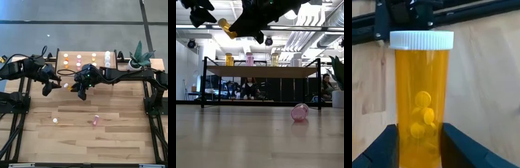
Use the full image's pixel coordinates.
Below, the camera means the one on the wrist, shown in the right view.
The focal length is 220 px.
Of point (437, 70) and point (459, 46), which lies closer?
point (437, 70)

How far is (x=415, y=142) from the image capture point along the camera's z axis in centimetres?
9.5

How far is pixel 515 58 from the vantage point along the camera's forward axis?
39.9 cm

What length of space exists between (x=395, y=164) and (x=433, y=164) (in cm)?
2.2

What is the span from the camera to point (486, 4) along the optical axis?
47.1 centimetres

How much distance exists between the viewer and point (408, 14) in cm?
43.8

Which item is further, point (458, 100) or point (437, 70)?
point (458, 100)

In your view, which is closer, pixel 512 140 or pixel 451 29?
pixel 512 140

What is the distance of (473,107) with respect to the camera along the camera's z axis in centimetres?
35.4

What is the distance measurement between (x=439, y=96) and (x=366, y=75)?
34.7cm

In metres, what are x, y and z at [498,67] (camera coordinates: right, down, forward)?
(0.102, -0.026, 0.393)

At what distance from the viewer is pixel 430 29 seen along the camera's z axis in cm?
46.1

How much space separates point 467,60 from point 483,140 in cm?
14.9

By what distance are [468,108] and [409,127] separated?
26.7cm

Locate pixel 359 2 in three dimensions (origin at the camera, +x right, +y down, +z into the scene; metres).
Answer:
(-0.198, -0.213, 0.566)

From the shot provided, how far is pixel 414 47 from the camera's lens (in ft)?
0.290

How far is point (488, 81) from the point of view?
37.9cm

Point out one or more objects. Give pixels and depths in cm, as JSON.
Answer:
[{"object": "white cap", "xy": [421, 40], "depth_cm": 8.8}]
